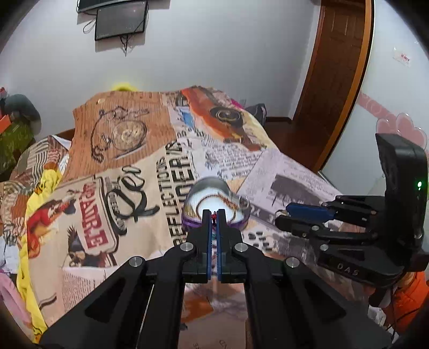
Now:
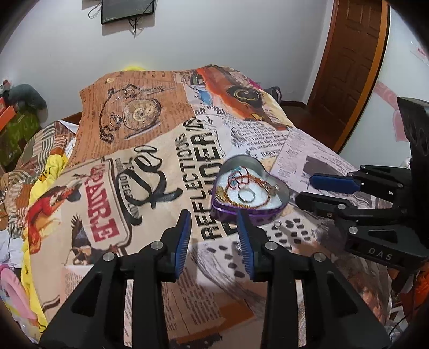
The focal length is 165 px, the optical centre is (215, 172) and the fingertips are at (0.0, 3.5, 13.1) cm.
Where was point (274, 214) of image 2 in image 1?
[236, 227]
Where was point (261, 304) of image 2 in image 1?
[219, 301]
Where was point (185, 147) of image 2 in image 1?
[163, 170]
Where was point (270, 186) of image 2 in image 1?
[233, 203]
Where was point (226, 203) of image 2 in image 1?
[195, 219]
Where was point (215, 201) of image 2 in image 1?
[185, 217]
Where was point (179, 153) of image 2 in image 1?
[158, 175]
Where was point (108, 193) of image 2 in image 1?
[99, 208]
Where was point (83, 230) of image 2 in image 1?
[78, 238]
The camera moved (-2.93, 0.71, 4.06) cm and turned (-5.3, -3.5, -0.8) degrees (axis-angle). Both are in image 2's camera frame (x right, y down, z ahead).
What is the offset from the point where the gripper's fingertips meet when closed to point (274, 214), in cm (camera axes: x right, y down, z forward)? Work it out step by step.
In image 1: (236, 227)
Lens distortion: too large to triangulate
Depth by eye ~ 17.9 cm
Right of the camera ~ 6.9 cm
Down from the camera ~ 4.8 cm
Offset = (right, down, depth) - fingertips = (6.9, 4.8, 17.9) - (0.0, 3.5, 13.1) = (6.9, 1.3, 4.8) cm
Between the fingers? no
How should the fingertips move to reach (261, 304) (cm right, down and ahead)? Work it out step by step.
In image 1: (219, 301)
Lens distortion: too large to triangulate
Depth by eye ~ 11.3 cm
Right of the camera ~ 4.3 cm
Down from the camera ~ 12.2 cm
Offset = (right, down, depth) - fingertips = (4.3, 12.2, 11.3) - (0.0, 3.5, 13.1) = (4.3, 8.7, -1.8) cm
Between the fingers? no
